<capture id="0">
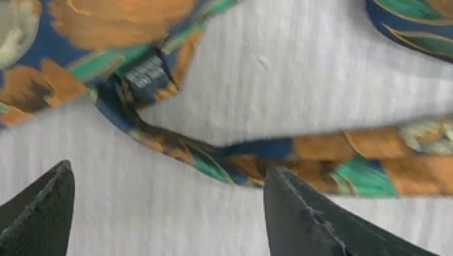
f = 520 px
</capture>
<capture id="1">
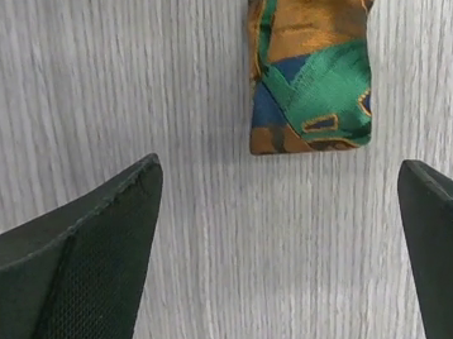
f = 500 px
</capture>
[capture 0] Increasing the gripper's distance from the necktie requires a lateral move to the right.
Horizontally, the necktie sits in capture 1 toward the right.
